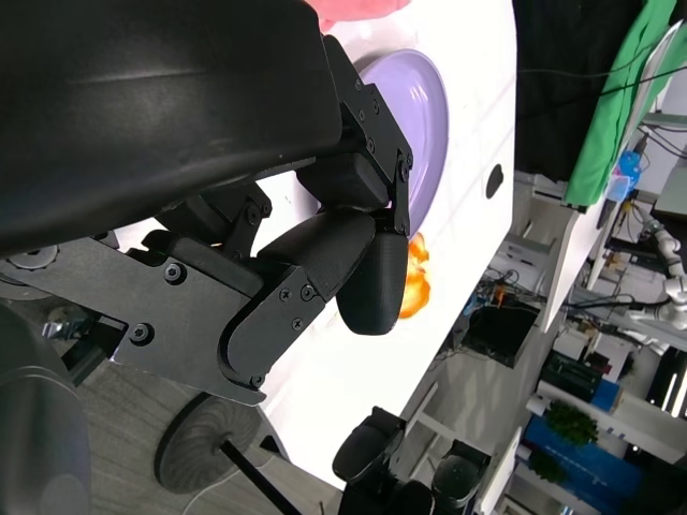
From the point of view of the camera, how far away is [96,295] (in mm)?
74

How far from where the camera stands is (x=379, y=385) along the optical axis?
2.049ft

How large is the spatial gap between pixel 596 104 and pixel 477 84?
1.552 ft

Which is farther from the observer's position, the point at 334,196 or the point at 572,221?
the point at 572,221

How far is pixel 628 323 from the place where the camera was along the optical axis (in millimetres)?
2269

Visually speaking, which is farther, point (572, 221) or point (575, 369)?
point (575, 369)

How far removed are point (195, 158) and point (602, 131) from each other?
1.016m

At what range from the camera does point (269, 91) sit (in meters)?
0.077

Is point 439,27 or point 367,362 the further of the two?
point 367,362

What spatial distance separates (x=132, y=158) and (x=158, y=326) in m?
0.037

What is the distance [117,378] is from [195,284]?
3.736ft

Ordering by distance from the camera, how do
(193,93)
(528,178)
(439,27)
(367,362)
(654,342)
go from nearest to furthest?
(193,93) < (439,27) < (367,362) < (528,178) < (654,342)

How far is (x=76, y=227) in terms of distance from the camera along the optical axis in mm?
57

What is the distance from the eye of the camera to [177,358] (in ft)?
0.283

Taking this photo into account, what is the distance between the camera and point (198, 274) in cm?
8.8

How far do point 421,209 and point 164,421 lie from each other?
43.09 inches

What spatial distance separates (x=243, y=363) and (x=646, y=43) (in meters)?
1.020

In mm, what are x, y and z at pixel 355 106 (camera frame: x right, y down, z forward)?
(2, -44, 125)

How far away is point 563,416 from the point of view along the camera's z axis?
4.989 metres

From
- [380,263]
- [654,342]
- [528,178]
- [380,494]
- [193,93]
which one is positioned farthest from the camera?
[654,342]

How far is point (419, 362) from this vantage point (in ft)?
2.410

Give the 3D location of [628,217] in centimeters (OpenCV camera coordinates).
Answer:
(168.8, -24.4, 255.2)

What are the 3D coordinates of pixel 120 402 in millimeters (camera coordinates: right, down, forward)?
(-582, 371, 1075)
